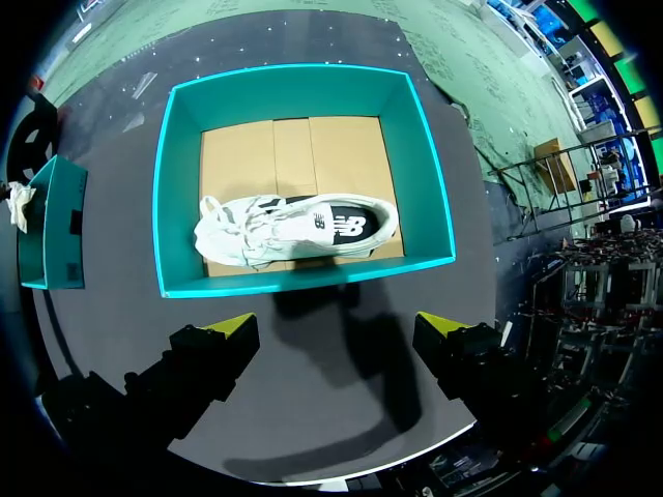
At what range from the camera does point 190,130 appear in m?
0.276

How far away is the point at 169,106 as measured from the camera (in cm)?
19.9

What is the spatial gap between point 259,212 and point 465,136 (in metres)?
0.531

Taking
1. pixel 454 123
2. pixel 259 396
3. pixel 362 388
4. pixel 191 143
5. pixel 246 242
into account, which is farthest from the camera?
pixel 454 123

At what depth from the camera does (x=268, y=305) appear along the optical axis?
34.3cm

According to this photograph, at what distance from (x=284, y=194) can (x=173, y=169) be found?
187mm

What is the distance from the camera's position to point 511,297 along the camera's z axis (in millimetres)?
1395

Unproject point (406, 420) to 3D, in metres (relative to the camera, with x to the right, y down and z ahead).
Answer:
(0.170, 0.443, 0.375)

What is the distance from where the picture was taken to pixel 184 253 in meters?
0.259

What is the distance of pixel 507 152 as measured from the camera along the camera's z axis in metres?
1.493

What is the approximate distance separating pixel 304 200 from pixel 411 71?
1864 millimetres

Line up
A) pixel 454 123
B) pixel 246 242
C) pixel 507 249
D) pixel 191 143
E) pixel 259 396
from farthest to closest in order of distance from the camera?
pixel 507 249
pixel 454 123
pixel 259 396
pixel 191 143
pixel 246 242

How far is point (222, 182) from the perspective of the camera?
335 millimetres

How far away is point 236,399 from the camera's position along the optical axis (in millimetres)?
313

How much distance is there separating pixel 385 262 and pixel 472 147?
42.3 centimetres

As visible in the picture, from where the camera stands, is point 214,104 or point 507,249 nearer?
point 214,104

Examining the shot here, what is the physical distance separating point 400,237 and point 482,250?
9.33 inches

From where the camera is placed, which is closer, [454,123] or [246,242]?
[246,242]

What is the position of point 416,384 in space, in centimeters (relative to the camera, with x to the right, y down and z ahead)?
(17.8, 32.4, 38.5)

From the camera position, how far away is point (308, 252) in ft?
0.886

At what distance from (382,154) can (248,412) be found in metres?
0.584

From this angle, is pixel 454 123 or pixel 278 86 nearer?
pixel 278 86

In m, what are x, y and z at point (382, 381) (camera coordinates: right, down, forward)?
(0.094, 0.290, 0.371)
